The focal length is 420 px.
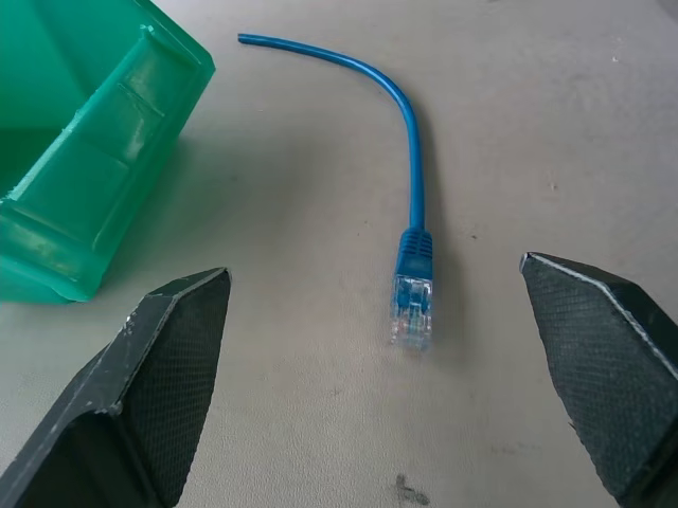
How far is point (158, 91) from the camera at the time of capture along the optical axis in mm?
161

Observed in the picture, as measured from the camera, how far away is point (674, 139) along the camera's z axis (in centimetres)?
17.0

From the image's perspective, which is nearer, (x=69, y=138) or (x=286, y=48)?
(x=69, y=138)

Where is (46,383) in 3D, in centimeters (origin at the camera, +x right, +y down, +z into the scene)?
(-8.9, 3.9, 12.5)

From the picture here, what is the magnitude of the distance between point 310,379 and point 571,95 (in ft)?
0.586

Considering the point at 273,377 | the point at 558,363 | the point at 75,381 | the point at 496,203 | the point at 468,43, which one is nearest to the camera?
the point at 75,381

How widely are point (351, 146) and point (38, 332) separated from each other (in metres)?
0.137

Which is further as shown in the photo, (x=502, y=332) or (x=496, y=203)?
(x=496, y=203)

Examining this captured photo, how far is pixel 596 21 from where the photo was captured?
236mm

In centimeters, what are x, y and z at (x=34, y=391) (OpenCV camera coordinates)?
(-9.1, 4.1, 12.4)

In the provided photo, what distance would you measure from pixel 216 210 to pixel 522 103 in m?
0.148

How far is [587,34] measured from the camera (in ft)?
0.750

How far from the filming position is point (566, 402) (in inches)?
3.23

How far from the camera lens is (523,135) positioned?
0.590 ft

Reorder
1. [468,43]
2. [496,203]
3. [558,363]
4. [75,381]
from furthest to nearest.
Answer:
[468,43] → [496,203] → [558,363] → [75,381]

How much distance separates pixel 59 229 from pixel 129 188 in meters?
0.031

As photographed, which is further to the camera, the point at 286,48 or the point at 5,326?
the point at 286,48

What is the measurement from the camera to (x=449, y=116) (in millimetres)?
192

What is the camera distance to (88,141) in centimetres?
13.3

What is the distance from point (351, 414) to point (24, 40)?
0.205 meters

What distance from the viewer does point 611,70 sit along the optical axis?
205 mm

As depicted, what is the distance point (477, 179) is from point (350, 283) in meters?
0.070

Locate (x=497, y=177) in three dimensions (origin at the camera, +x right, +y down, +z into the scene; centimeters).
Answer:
(6.3, -3.1, 16.6)
